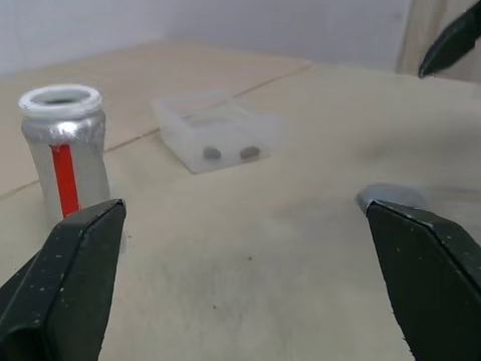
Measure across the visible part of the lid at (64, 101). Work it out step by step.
Actual span: about 4.5 cm
Edges: (19, 101), (100, 101)
Apparent span = 100 - 19 = 81 px
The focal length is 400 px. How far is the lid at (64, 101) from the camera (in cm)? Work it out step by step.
Depth = focal length * actual span / apparent span = 400 * 4.5 / 81 = 22.2 cm
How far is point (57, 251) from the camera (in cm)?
7.0
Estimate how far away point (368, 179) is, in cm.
35.1
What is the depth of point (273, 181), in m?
0.353
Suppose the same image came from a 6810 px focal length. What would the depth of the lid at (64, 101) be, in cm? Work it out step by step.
Depth = focal length * actual span / apparent span = 6810 * 4.5 / 81 = 378.3 cm
